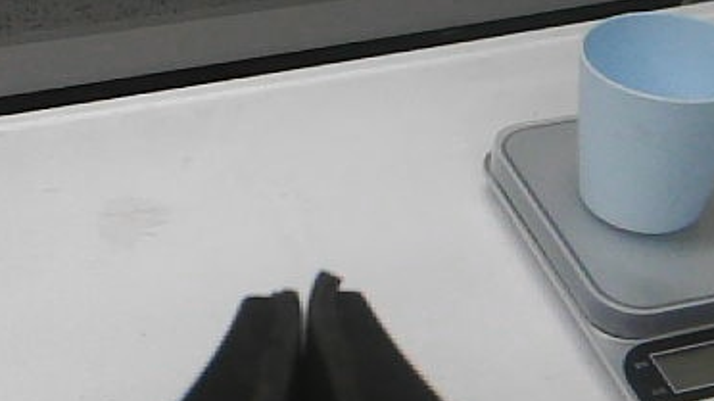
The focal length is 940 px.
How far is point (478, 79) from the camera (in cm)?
63.0
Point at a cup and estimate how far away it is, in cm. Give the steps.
Pixel: (668, 79)
Endpoints: (647, 233), (678, 17)
Apparent span = √((678 - 647)² + (233 - 17)²) = 218 px
Physical span ≈ 10.2 cm
Distance from the camera = focal length × physical span / apparent span = 940 × 10.2 / 218 = 44.0 cm
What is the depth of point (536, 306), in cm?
45.9
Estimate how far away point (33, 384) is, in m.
0.432
